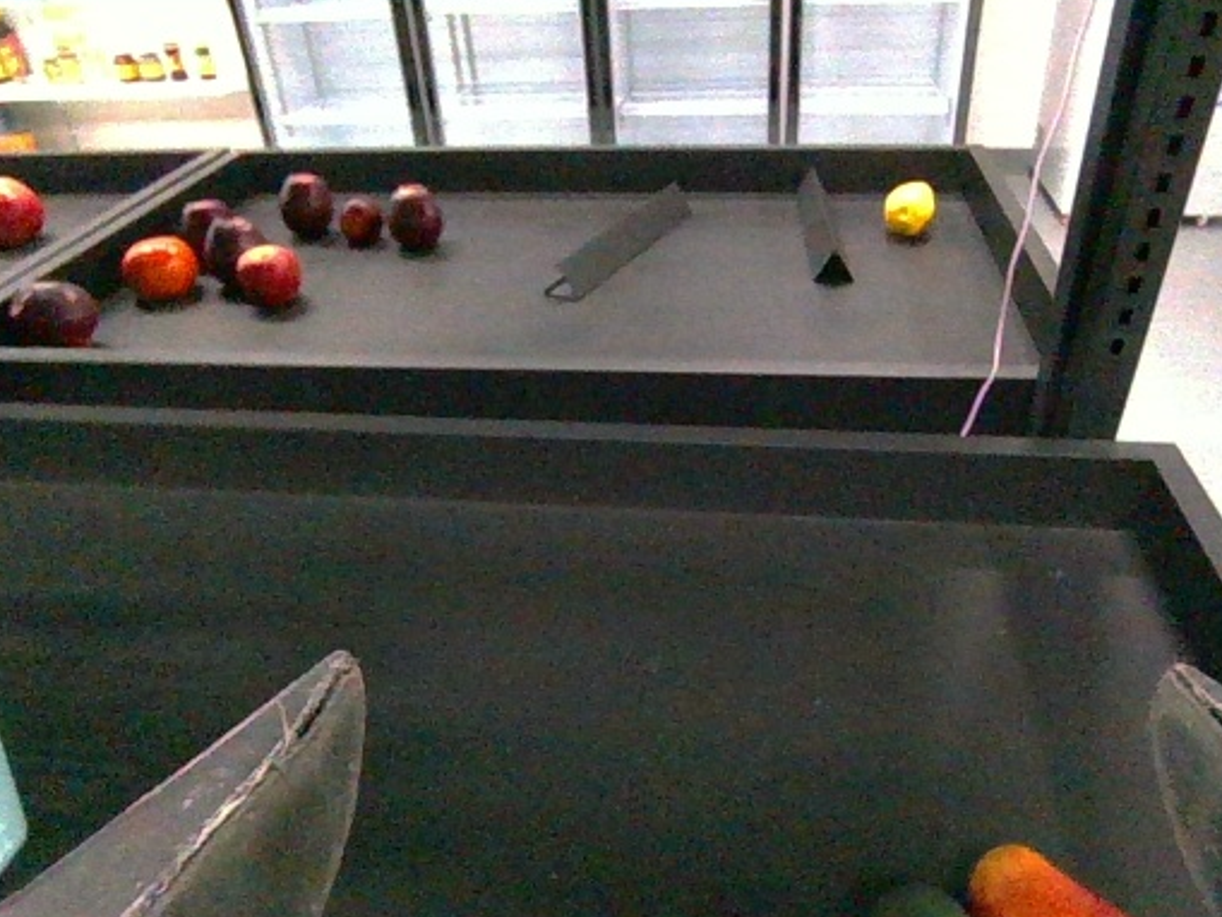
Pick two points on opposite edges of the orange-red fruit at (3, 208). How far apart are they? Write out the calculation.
True size ~ 10.1 cm
Edge pixels: (3, 178), (3, 248)
Apparent size = 248 - 178 = 70 px
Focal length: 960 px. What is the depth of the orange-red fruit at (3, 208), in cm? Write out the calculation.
Depth = focal length * true size / apparent size = 960 * 10.1 / 70 = 138.5 cm
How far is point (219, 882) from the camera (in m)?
0.07
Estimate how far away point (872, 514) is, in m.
0.81
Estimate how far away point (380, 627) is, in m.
0.71
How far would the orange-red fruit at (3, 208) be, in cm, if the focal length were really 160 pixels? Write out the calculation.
Depth = focal length * true size / apparent size = 160 * 10.1 / 70 = 23.1 cm
